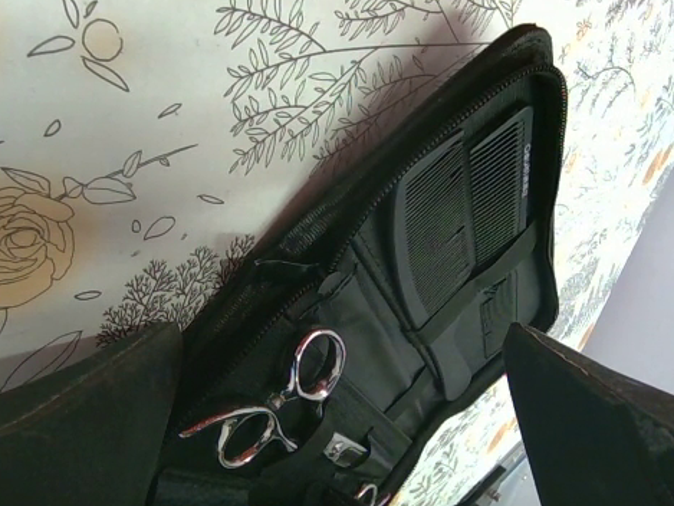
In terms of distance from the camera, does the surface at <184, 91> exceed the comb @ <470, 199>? No.
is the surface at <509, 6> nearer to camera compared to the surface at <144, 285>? No.
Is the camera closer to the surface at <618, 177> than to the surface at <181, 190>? No.
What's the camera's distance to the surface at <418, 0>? 16.8 cm.
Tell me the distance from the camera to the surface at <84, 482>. 9.7 cm.
